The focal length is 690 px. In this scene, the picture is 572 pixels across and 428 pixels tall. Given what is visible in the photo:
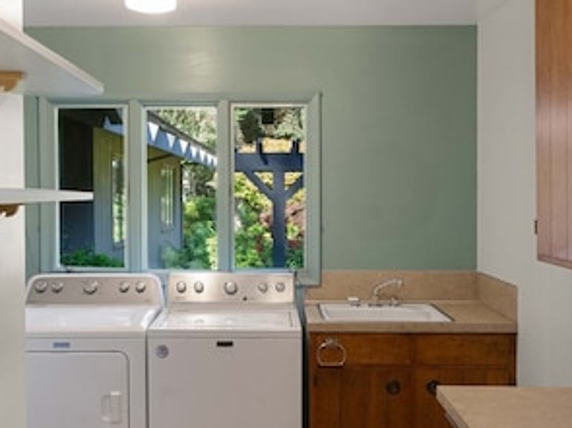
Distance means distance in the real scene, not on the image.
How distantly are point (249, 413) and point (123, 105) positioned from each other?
177cm

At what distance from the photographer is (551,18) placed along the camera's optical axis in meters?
1.88

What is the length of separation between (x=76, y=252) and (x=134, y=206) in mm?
418

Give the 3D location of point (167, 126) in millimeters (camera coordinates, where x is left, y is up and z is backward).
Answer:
(653, 479, -3732)

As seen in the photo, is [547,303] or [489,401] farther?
[547,303]

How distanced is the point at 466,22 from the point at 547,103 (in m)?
1.85

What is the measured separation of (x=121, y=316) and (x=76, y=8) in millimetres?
1507

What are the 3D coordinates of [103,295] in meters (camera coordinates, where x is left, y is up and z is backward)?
(0.94, -0.42, -3.46)

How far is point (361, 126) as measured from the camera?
3.69 metres

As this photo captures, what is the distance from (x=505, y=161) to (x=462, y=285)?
2.41 feet

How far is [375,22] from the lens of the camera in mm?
3610

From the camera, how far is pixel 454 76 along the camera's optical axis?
3.69 meters

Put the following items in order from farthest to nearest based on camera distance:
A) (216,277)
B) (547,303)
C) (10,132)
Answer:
(216,277), (547,303), (10,132)

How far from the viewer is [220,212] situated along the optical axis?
369 cm

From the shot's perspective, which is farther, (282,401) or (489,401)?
(282,401)

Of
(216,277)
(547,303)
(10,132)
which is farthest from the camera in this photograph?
(216,277)

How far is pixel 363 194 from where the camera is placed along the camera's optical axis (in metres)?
3.70

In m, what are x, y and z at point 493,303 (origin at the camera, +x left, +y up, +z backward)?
(-1.02, -0.44, -3.47)

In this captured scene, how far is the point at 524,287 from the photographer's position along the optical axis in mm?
3099

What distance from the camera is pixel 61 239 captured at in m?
3.68

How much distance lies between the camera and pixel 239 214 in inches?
147

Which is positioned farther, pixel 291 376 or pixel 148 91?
pixel 148 91

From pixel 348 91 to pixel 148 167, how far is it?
115 cm
